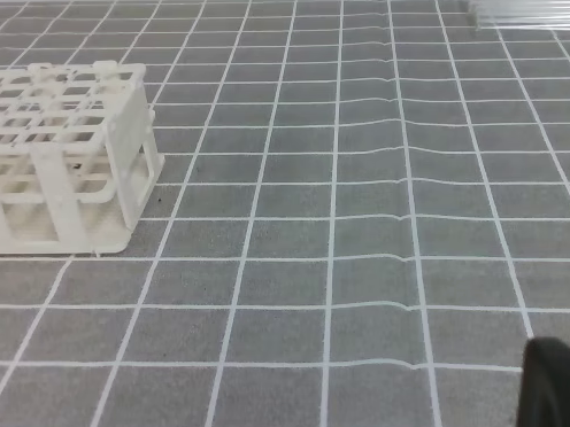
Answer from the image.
Question: Please report the distance between the lens and point (x=209, y=43). Report lengths in centimetres.
Answer: 64.7

Question: Need depth of point (x=444, y=255) from the camera. Report lengths in centimetres.
Answer: 36.7

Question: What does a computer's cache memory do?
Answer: It keeps frequently used data close to the processor so that it can be reached more quickly.

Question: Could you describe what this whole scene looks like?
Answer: A flat grey surface marked with white lines fills most of the view, with a white rack with openings on the left. A pale, partly cut-off object sits at the top right, and something dark pokes in at the bottom right corner. The middle of the surface is empty.

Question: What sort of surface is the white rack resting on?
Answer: A grey surface with white lines

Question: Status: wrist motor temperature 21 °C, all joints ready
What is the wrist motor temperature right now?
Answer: The wrist motor temperature is 21 °C.

Question: If you measured straight from point (x=199, y=387) to the slight ripple at (x=399, y=165) with a ruler, what would you get? Report lengths in centimetres.
Answer: 21.2

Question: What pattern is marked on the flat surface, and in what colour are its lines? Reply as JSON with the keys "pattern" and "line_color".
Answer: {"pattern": "grid", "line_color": "white"}

Question: Does the slight ripple at (x=399, y=165) fall at a range of less than 20 centimetres from the camera? (yes/no)
Answer: No

